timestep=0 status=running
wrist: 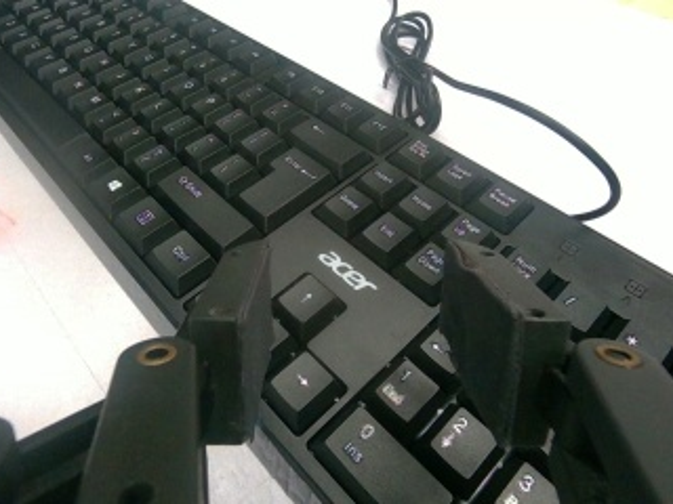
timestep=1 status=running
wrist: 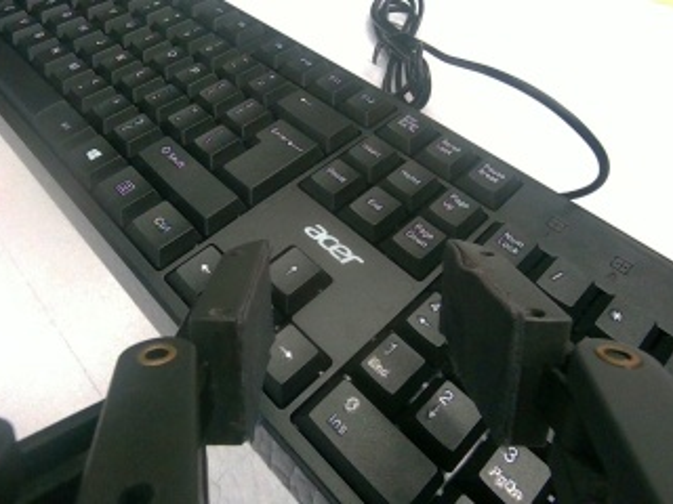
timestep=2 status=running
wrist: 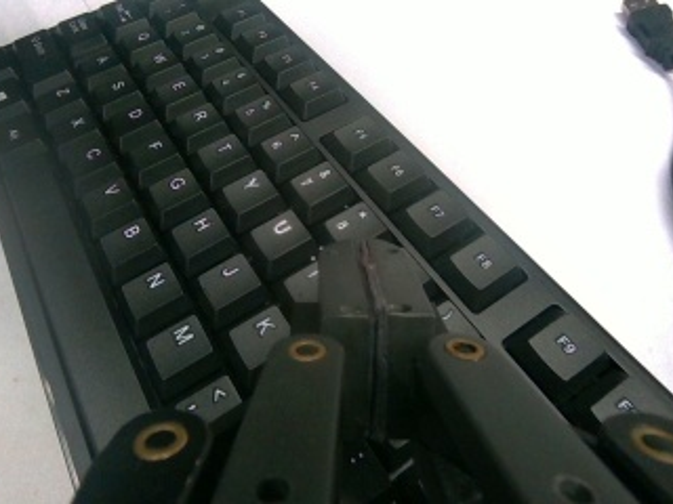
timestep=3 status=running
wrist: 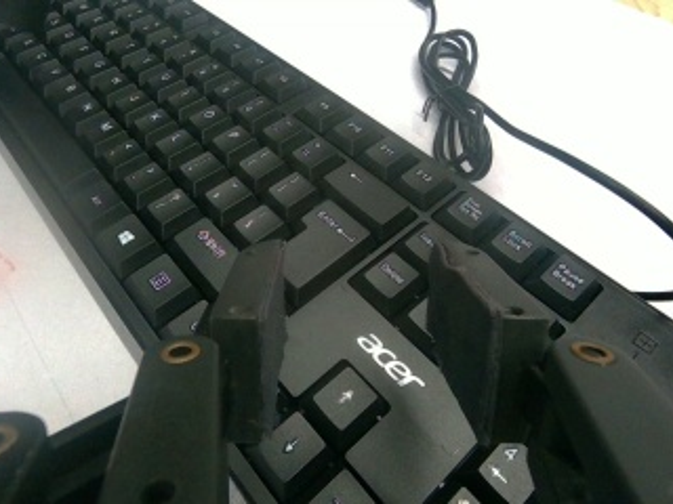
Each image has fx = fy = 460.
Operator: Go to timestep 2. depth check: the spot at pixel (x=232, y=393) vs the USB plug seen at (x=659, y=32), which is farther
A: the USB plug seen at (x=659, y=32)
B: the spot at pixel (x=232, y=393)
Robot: A
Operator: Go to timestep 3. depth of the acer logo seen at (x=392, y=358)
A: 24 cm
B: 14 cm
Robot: B
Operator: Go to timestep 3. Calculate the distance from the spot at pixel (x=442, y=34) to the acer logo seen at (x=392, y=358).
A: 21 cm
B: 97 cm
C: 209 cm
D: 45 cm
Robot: A
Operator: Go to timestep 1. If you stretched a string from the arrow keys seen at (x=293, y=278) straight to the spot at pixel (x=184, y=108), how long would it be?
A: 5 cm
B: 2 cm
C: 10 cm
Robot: C
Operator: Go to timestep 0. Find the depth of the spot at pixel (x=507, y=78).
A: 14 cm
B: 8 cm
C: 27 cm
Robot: C
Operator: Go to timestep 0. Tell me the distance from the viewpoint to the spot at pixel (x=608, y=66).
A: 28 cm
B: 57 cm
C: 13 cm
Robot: A
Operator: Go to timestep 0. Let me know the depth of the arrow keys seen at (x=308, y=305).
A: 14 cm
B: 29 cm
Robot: A
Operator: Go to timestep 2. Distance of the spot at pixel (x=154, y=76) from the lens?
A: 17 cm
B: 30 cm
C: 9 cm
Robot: A
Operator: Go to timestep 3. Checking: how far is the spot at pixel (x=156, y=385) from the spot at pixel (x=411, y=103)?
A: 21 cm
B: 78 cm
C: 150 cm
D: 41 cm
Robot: A
